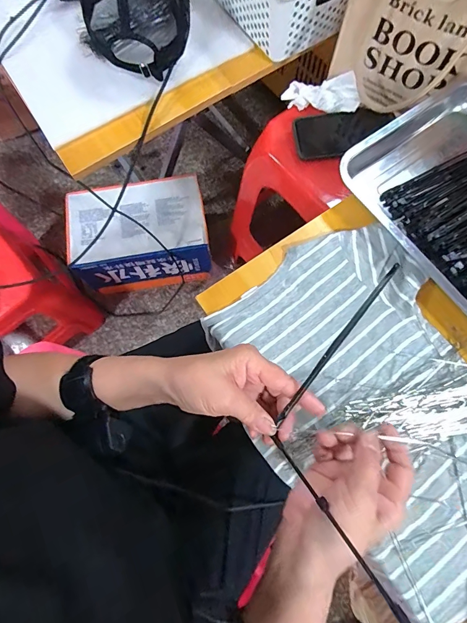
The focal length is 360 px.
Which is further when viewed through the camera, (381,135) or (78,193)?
(78,193)

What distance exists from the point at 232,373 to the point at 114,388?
0.118m

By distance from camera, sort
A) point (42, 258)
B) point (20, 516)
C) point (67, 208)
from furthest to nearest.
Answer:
point (42, 258)
point (67, 208)
point (20, 516)

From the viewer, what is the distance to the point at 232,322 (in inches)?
17.01

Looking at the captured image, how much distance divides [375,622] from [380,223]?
2.387 feet

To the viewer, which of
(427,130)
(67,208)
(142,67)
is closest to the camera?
(427,130)

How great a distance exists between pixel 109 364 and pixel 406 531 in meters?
0.346

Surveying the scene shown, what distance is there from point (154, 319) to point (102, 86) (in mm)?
568

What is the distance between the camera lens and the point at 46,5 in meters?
0.609

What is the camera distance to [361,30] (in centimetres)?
51.3

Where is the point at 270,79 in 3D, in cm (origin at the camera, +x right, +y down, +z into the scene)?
(11.2, -69.9, 106.6)

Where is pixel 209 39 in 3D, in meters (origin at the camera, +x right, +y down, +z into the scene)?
(-0.041, -0.471, 0.611)

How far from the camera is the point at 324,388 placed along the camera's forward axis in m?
0.408

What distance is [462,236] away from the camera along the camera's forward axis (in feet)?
1.408

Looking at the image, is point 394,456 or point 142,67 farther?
point 142,67

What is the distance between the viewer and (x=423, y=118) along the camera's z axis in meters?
0.483

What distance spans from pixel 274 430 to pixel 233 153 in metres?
1.002

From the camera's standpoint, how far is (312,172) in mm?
594

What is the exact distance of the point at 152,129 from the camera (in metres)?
0.562

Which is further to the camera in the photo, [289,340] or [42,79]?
[42,79]

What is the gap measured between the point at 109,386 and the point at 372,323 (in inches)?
11.90

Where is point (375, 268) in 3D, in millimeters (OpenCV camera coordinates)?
(176, -53, 444)

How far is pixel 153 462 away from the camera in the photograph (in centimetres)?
47.4
